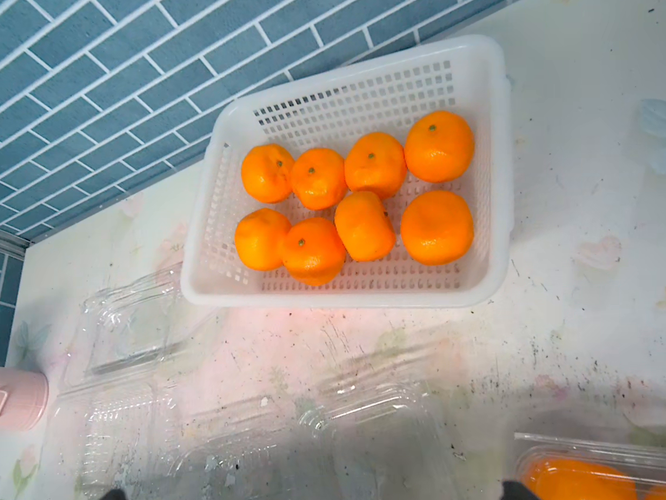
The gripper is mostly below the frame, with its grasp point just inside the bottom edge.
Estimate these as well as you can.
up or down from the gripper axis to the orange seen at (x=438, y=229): down
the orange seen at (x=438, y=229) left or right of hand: right
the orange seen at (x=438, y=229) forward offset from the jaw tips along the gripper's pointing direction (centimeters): 30.9
